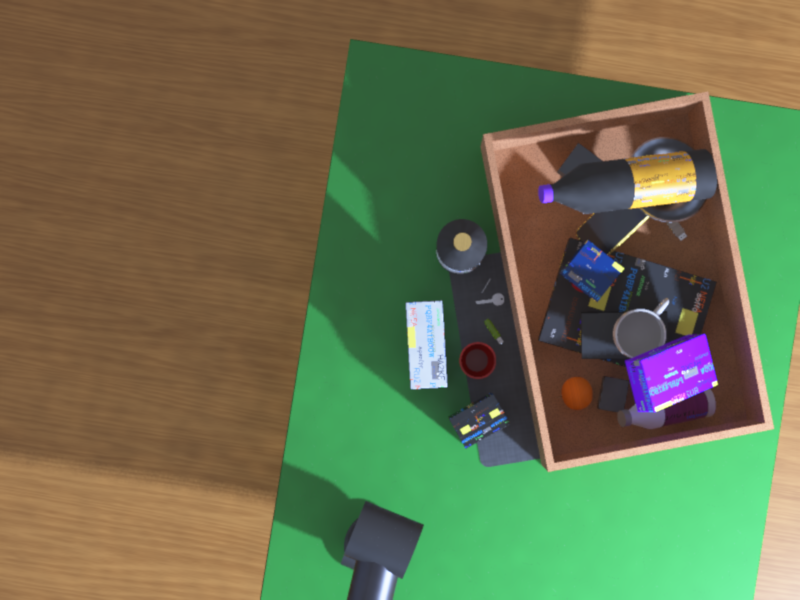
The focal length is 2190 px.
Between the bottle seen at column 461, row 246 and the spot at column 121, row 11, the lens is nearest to the bottle seen at column 461, row 246.
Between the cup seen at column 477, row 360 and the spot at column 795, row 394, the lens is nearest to the cup seen at column 477, row 360.
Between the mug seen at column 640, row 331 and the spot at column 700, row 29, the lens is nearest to the mug seen at column 640, row 331.
